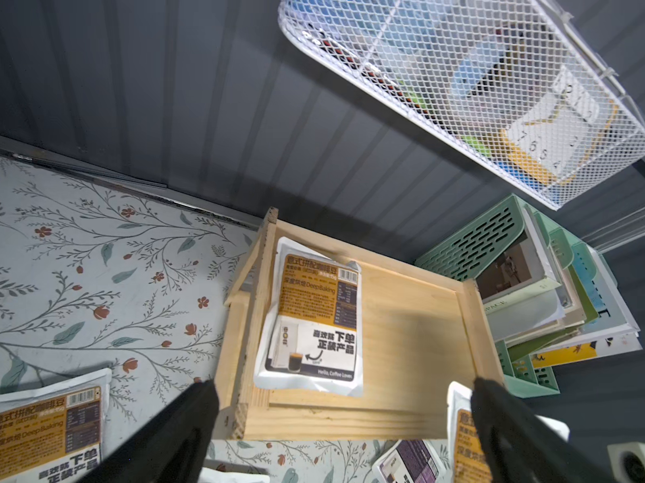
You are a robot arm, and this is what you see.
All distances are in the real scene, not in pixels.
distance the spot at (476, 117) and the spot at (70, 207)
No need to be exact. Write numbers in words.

Fifty-three centimetres.

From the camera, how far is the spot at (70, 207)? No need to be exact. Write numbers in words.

Forty-one centimetres.

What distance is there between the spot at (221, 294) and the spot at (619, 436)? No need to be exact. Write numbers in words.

Seventy-nine centimetres.

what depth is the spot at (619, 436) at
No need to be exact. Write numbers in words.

Forty-nine centimetres.

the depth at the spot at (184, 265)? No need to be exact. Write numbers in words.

Forty-four centimetres.

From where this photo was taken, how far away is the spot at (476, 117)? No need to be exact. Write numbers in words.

Twenty-four centimetres.

